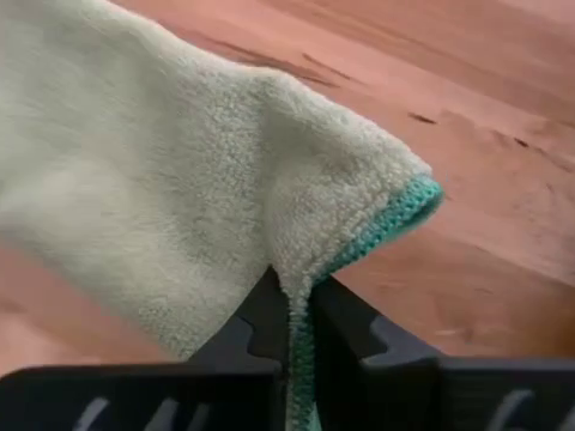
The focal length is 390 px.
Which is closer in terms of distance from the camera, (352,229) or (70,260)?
(352,229)

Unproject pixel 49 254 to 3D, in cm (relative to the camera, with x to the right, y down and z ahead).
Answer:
(-8.8, 1.4, 13.7)

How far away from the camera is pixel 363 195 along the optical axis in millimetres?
100

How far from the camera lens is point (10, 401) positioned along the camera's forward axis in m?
0.033

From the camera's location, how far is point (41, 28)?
13.3 cm

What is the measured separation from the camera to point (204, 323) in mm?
134

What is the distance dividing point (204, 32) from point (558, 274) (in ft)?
0.549

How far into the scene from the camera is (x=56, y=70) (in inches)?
5.30

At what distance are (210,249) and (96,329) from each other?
0.193ft

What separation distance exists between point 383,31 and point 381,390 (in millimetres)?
135

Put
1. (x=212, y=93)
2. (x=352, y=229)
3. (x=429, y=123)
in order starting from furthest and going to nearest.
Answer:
(x=429, y=123), (x=212, y=93), (x=352, y=229)

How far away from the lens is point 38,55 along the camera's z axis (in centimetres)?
13.4

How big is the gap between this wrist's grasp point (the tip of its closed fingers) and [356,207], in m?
0.027

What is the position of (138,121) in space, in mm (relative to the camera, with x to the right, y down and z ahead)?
(-54, -34, 135)

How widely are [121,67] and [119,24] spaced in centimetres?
1.4

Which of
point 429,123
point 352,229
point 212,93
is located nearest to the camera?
point 352,229

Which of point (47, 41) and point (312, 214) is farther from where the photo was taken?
point (47, 41)

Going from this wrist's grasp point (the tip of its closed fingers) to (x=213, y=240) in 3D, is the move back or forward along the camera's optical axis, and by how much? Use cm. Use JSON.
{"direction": "forward", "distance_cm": 2.4}

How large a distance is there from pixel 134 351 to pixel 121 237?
47 mm

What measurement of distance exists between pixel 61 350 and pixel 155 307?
1.86 inches

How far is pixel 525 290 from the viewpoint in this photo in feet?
0.525

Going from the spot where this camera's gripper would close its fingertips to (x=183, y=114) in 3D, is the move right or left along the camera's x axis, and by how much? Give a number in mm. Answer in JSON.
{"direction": "left", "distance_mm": 39}

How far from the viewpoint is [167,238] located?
13.6cm

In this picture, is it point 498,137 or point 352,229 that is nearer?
point 352,229

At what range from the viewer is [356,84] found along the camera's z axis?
14.7cm

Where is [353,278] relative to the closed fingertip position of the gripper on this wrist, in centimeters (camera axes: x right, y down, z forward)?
(2.3, 0.5, 4.4)

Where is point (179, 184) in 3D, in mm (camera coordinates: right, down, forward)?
(-38, -11, 135)
